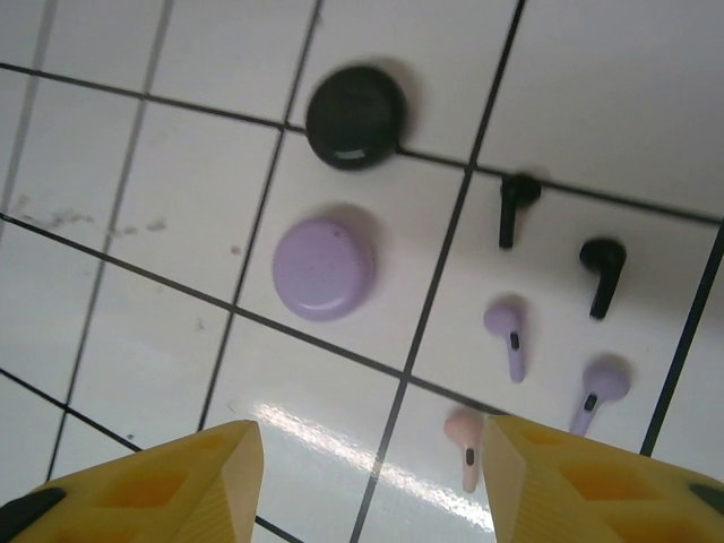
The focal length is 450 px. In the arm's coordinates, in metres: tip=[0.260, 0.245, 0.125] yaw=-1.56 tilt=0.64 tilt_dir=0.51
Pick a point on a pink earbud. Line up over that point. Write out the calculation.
Pink earbud: at (466, 445)
Spot straight below the gripper: (456, 371)
Offset right in the image ≈ 0.004 m
Offset up in the image ≈ -0.032 m
Image right, in the arm's axes = (cos(yaw), sin(yaw)) = (cos(-1.56), sin(-1.56)) = (0.011, -1.000)
Image up, in the arm's axes = (-sin(yaw), cos(yaw)) = (1.000, 0.011)
Move = offset right × image right + offset up × image up = 0.004 × (0.011, -1.000) + (-0.032) × (1.000, 0.011) = (-0.032, -0.004) m
Target = tip + move = (0.260, 0.245) + (-0.032, -0.004) = (0.228, 0.241) m
Length of the move = √((-0.032)² + (-0.004)²) = 0.032 m
Lined up before the move (within 0.02 m)? 0.032 ≥ 0.02, so no
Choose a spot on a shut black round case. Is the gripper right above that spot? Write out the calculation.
Shut black round case: at (354, 117)
Spot straight below the gripper: (456, 371)
Offset right in the image ≈ -0.037 m
Offset up in the image ≈ 0.114 m
Image right, in the arm's axes = (cos(yaw), sin(yaw)) = (cos(-1.56), sin(-1.56)) = (0.011, -1.000)
Image up, in the arm's axes = (-sin(yaw), cos(yaw)) = (1.000, 0.011)
Move = offset right × image right + offset up × image up = -0.037 × (0.011, -1.000) + 0.114 × (1.000, 0.011) = (0.114, 0.038) m
Target = tip + move = (0.260, 0.245) + (0.114, 0.038) = (0.374, 0.283) m
Length of the move = √(0.114² + 0.038²) = 0.120 m
Lined up (within 0.02 m)? 0.120 ≥ 0.02, so no
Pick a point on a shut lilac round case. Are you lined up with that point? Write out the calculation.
Shut lilac round case: at (324, 268)
Spot straight below the gripper: (456, 371)
Offset right in the image ≈ -0.054 m
Offset up in the image ≈ 0.048 m
Image right, in the arm's axes = (cos(yaw), sin(yaw)) = (cos(-1.56), sin(-1.56)) = (0.011, -1.000)
Image up, in the arm's axes = (-sin(yaw), cos(yaw)) = (1.000, 0.011)
Move = offset right × image right + offset up × image up = -0.054 × (0.011, -1.000) + 0.048 × (1.000, 0.011) = (0.047, 0.055) m
Target = tip + move = (0.260, 0.245) + (0.047, 0.055) = (0.307, 0.300) m
Length of the move = √(0.047² + 0.055²) = 0.072 m
Lined up (within 0.02 m)? 0.072 ≥ 0.02, so no
